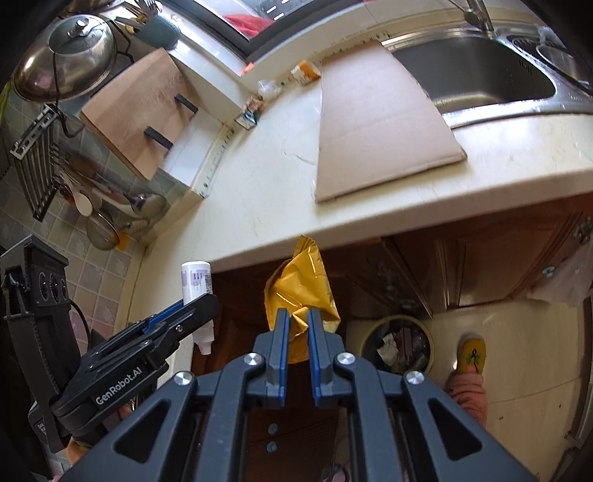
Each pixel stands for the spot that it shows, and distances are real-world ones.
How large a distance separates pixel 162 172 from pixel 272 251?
1.200ft

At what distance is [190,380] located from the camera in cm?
6.0

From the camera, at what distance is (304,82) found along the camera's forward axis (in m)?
0.43

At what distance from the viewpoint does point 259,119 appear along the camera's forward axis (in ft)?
1.66

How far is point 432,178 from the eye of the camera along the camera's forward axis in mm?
167

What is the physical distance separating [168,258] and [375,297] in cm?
51.2

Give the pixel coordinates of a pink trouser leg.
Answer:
[468, 393]

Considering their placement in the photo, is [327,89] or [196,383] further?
[327,89]

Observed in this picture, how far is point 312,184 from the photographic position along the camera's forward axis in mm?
265

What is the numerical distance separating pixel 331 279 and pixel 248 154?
0.31m

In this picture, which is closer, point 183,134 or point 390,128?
point 390,128

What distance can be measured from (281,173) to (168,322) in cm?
26.3

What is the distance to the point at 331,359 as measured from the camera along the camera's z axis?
7.8 cm

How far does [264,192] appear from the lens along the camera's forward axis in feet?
1.08

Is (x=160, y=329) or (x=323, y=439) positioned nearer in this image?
(x=160, y=329)

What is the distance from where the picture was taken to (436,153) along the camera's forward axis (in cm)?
16.4

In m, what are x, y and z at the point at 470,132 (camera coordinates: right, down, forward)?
(0.173, -0.122, 0.152)

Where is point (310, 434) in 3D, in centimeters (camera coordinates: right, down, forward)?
(4.3, 61.9, 59.8)
